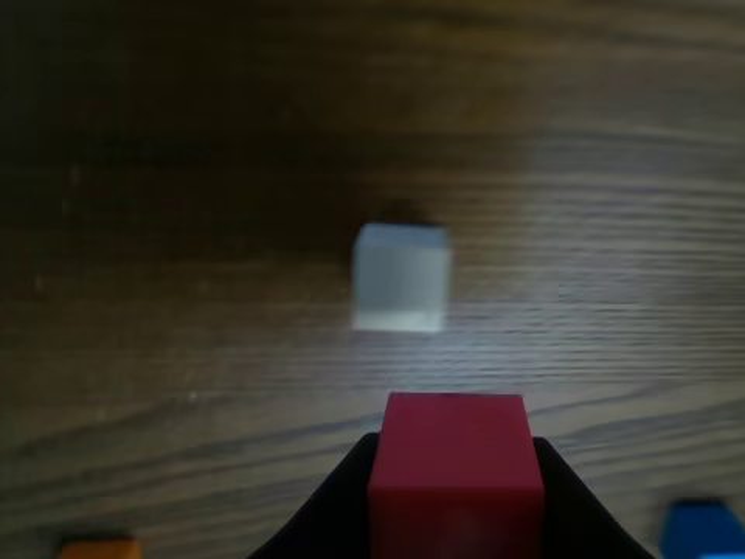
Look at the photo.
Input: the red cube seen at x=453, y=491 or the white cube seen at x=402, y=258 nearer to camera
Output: The red cube
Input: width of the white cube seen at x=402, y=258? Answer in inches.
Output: 1.1 in
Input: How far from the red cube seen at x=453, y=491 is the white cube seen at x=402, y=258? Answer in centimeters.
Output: 8.0 cm
